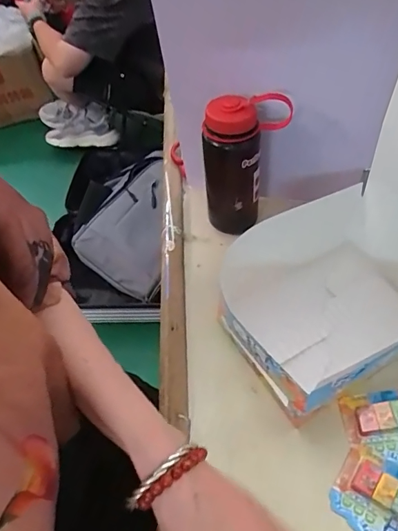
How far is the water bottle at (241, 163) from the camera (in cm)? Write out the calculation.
Edge pixels: (267, 92), (219, 231)
True size: about 18.0 cm
Size in the image = sqrt((267 - 219)^2 + (231 - 92)^2) = 147 px
Focal length: about 430 px
Distance from the camera = focal length * true size / size in the image = 430 * 18.0 / 147 = 52.7 cm
